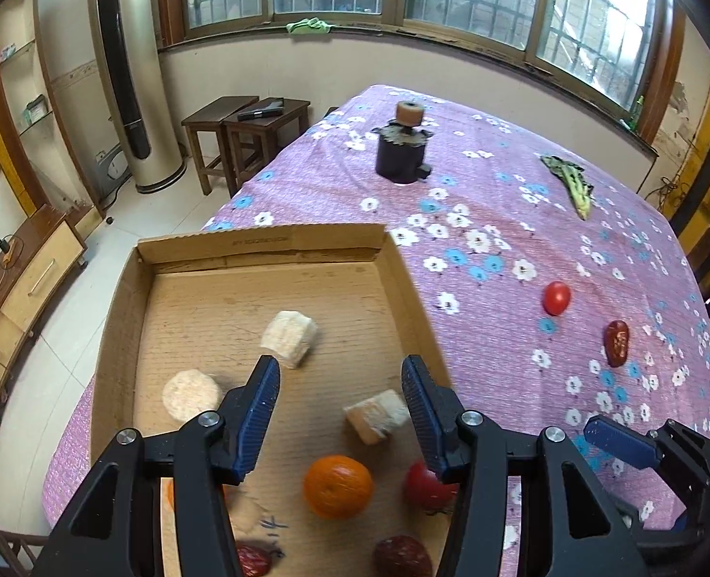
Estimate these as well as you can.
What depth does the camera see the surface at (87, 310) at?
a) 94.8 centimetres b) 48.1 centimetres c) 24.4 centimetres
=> a
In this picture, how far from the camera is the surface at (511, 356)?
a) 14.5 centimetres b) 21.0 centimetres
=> b
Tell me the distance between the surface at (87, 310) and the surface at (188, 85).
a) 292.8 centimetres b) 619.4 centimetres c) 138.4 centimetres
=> c
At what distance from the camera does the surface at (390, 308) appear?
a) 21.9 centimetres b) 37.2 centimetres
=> a
